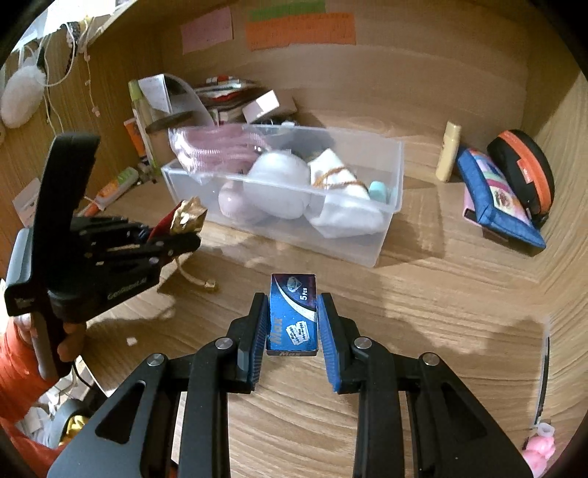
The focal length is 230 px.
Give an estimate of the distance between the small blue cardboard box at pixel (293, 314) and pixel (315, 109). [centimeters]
Roughly 38.2 centimeters.
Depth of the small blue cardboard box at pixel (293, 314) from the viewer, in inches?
That's 4.6 inches.
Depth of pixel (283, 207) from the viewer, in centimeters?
Around 19.6 centimeters.
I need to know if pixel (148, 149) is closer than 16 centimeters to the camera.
No.
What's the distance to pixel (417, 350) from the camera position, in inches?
Looks like 5.5 inches.
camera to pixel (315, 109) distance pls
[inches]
Around 14.3 inches.
